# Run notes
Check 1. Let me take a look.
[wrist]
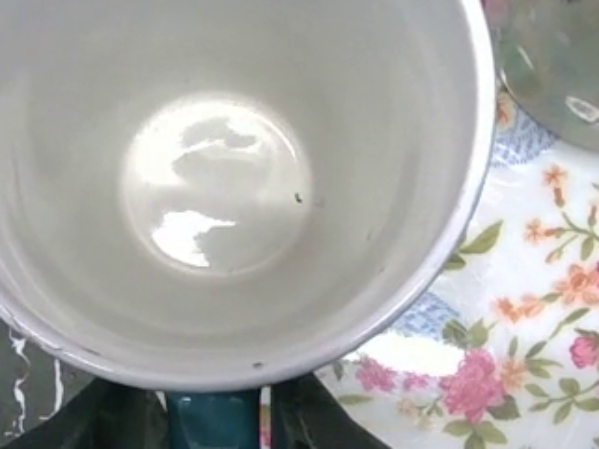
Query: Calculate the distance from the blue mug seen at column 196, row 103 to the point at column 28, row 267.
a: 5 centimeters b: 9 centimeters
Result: a
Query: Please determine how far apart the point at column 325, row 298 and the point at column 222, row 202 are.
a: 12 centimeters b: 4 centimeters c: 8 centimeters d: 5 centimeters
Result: b
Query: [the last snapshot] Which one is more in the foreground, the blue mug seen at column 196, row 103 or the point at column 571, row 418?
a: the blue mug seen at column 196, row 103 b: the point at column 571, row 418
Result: a
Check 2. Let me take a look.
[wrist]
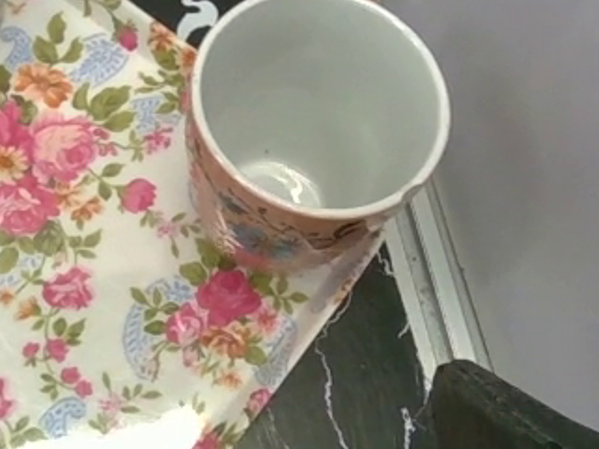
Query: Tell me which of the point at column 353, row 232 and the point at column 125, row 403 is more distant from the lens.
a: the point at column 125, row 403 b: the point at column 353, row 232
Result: a
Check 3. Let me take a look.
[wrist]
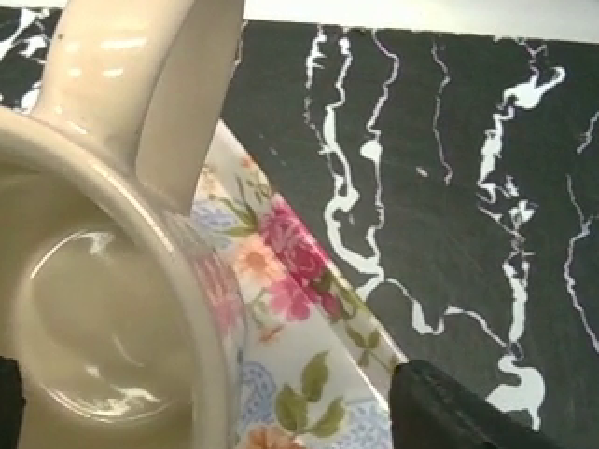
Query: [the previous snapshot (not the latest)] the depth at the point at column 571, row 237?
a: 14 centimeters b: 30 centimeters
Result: b
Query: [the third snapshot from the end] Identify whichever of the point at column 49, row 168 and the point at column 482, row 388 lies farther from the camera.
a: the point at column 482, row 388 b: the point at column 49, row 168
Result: a
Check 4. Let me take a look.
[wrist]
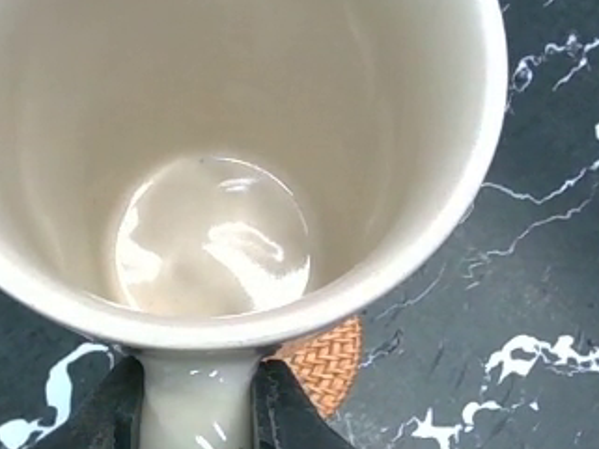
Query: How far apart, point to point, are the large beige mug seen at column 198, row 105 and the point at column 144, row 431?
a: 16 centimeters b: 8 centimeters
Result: b
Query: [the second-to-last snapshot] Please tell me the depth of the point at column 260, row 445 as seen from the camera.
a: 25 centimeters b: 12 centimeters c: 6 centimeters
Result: a
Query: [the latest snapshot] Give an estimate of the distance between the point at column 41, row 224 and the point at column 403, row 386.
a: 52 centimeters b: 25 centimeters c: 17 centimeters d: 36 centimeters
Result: b
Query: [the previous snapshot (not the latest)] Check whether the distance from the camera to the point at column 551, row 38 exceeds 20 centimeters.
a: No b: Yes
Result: b
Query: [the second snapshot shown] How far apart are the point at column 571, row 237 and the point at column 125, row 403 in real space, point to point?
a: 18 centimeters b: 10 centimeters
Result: a
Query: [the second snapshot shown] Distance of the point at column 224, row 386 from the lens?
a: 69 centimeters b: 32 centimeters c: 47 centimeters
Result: b
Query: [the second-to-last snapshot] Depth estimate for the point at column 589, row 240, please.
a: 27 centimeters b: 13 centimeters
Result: a
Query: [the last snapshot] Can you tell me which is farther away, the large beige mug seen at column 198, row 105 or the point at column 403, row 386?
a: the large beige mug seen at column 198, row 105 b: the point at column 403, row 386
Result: b
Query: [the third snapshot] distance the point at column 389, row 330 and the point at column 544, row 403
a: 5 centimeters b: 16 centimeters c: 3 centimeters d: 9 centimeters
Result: a
